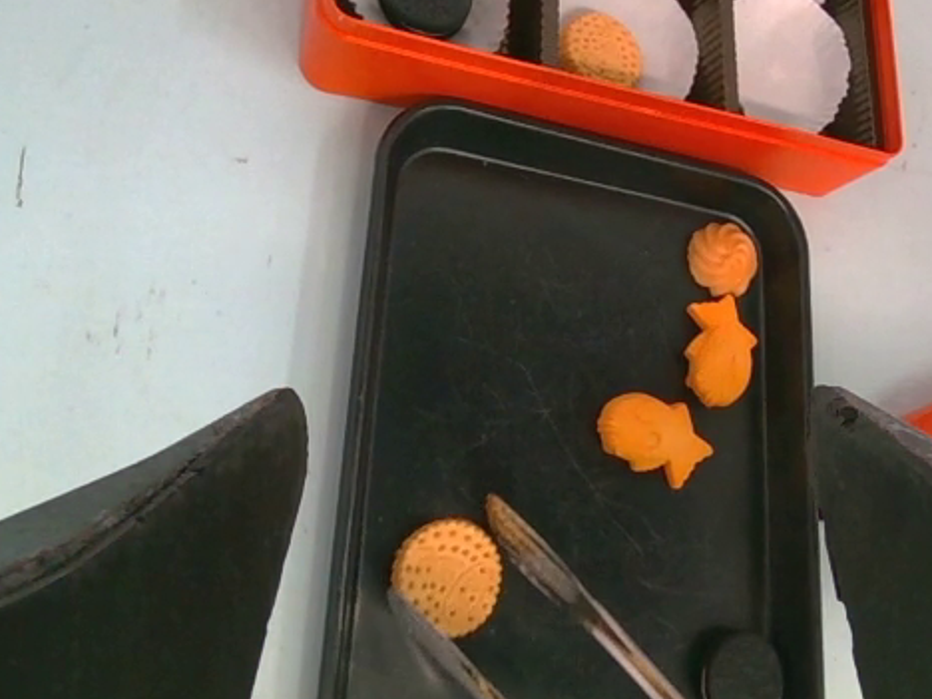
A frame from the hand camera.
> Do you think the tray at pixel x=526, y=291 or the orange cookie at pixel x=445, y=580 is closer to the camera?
The orange cookie, it seems.
